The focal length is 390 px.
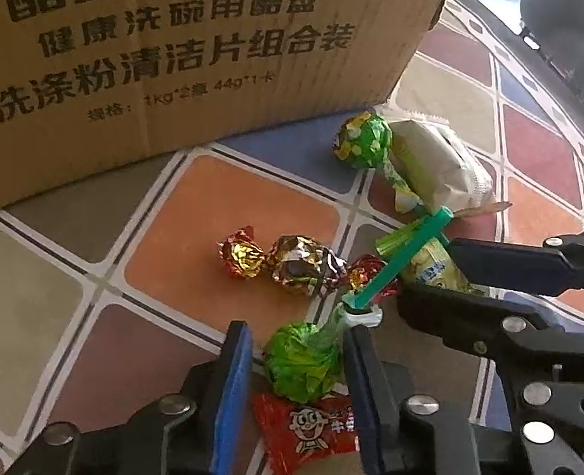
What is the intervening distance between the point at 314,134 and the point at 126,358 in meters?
0.128

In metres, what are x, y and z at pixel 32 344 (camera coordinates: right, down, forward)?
(-0.093, 0.038, 0.114)

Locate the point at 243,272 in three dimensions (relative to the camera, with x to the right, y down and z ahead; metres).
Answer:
(-0.017, 0.012, 0.132)

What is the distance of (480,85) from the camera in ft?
0.784

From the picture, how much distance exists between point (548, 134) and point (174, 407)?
283 millimetres

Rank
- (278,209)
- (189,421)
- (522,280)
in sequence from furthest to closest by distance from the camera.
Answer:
(278,209), (522,280), (189,421)

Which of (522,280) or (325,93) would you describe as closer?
(522,280)

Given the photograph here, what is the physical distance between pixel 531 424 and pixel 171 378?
107 millimetres

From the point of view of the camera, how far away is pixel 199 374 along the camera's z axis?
93 mm

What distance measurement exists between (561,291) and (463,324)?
48mm

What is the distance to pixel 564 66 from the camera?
100.5 centimetres

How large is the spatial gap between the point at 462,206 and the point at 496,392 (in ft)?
0.261

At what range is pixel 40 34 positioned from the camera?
0.081m

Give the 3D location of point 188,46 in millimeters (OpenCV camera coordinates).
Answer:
(-34, -61, 112)

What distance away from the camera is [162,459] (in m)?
0.061

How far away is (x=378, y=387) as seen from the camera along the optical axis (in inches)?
3.34

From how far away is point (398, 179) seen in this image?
16.3 centimetres

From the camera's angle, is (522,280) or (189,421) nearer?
(189,421)

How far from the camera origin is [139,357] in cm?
12.1

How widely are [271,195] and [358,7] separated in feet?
0.273

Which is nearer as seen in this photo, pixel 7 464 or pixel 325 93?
pixel 7 464

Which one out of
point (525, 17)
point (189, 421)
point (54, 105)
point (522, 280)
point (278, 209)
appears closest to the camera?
point (189, 421)

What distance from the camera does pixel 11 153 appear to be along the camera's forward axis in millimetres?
111
